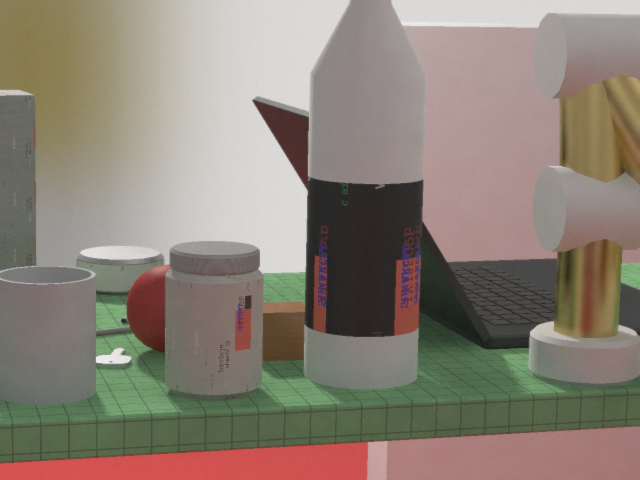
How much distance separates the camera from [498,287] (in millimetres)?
1538

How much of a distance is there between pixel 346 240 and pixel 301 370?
128mm

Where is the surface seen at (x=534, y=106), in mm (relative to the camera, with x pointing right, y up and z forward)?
(449, 279, 3346)

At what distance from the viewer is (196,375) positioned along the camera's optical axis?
114.8 centimetres

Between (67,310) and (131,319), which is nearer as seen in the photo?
(67,310)

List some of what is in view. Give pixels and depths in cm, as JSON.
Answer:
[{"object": "can", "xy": [118, 266], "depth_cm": 151.4}, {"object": "key", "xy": [114, 360], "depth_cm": 125.3}]

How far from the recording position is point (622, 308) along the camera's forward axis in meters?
1.46

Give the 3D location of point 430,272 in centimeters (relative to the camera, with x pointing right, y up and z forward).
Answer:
(9.3, -2.7, 134.8)

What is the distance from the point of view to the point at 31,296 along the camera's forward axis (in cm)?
112.2

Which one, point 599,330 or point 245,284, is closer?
point 245,284

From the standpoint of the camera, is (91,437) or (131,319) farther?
(131,319)

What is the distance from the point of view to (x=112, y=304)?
1.48m

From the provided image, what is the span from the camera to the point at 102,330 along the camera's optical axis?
1.35m

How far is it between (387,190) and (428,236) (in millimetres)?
135

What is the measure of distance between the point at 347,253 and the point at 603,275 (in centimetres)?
20.0

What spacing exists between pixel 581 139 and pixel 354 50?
189 millimetres

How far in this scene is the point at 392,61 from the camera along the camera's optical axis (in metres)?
1.17

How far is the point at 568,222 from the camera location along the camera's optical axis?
119.9 centimetres
